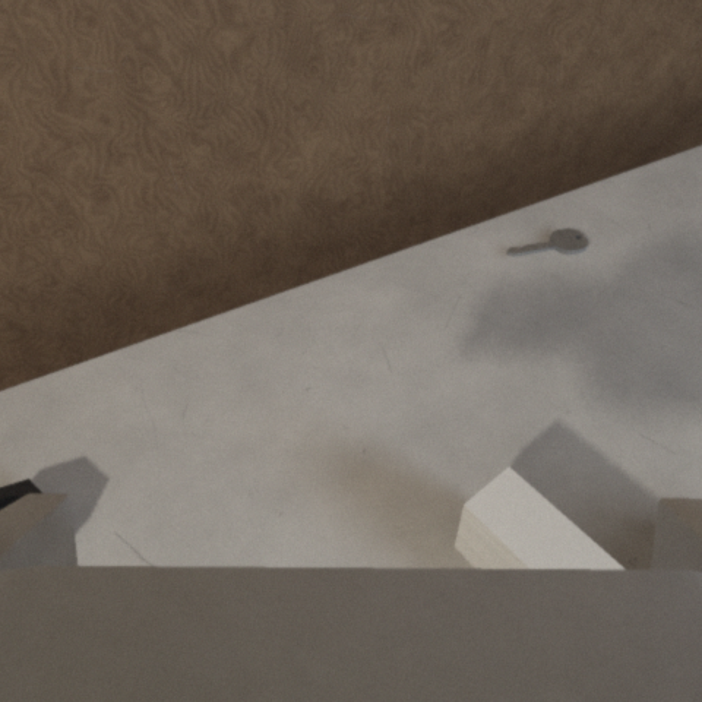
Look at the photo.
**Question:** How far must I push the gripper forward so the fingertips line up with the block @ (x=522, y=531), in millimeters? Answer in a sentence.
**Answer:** The block @ (x=522, y=531) lies ahead of the gripper tips, along the gripper axis, by 89 millimeters.

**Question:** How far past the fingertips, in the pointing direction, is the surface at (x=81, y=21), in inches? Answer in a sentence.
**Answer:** The forward offset of the surface at (x=81, y=21) from the gripper's fingertips along the approach axis is 12.7 inches.

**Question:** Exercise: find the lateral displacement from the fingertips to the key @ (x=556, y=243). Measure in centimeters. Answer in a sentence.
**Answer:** For the fingers to line up with the key @ (x=556, y=243), the hand should shift 11.8 centimeters to the right.

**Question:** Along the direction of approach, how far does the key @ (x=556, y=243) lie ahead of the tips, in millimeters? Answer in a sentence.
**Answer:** The approach-axis offset between the TCP and the key @ (x=556, y=243) is 272 millimeters.

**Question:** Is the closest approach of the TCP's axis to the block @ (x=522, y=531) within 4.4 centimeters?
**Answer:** no

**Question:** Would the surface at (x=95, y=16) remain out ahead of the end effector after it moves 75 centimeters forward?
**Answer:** no

